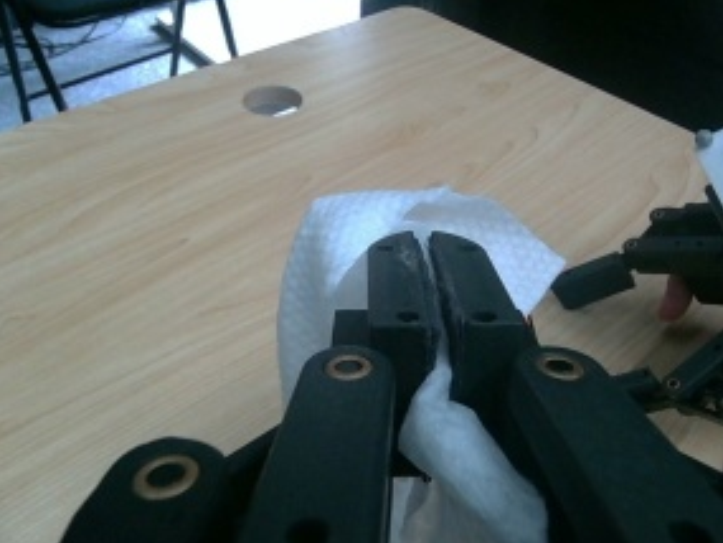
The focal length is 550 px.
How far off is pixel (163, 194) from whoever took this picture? It's roughly 14.5 inches from the lens.
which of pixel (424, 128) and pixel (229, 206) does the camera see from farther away Pixel (424, 128) is the more distant one.
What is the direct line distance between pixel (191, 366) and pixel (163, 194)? Looks like 5.6 inches.
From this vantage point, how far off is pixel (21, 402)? 10.2 inches.
